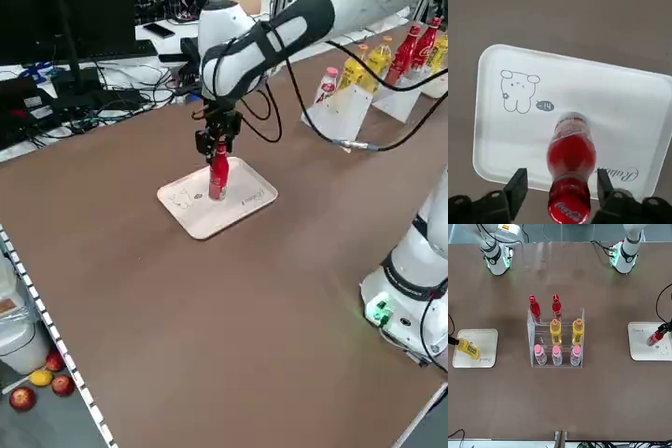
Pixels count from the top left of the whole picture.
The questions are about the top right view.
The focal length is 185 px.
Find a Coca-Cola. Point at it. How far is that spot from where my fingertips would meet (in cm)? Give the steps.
Where the fingertips would meet: pixel (562, 176), depth ≈ 15.6 cm
Coca-Cola: pixel (571, 156), depth ≈ 16.2 cm
Forward = object depth − fingertip depth = 16.2 − 15.6 = 0.6 cm
Right of the fingertips ≈ 0.7 cm
Down from the fingertips ≈ -1.5 cm
Distance = √(forward² + right² + down²) = √(0.6² + 0.7² + (-1.5)²) = 1.8 cm
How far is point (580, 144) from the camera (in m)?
0.178
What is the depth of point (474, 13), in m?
0.262
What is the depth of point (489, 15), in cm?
26.2
